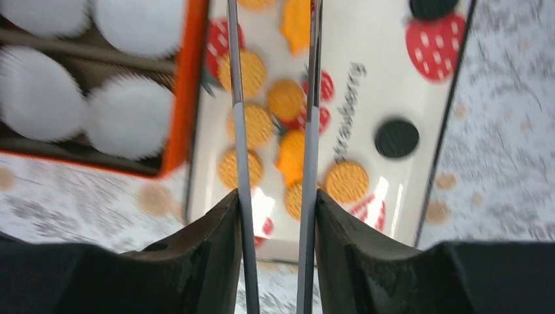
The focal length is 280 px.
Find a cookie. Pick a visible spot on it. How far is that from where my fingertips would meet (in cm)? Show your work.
Where the fingertips would meet: at (278, 195), depth ≈ 14.9 cm
Cookie: at (345, 181), depth ≈ 31.1 cm
Ahead = object depth − fingertip depth = 31.1 − 14.9 = 16.2 cm
Right of the fingertips ≈ 7.3 cm
Down from the fingertips ≈ 0.5 cm
Total distance = √(ahead² + right² + down²) = √(16.2² + 7.3² + 0.5²) = 17.8 cm
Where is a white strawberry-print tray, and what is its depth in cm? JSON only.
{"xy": [390, 53], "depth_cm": 30.1}
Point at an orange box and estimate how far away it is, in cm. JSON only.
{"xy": [29, 148], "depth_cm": 28.1}
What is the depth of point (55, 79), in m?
0.30
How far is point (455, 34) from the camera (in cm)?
29.3
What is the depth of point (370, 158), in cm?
31.9
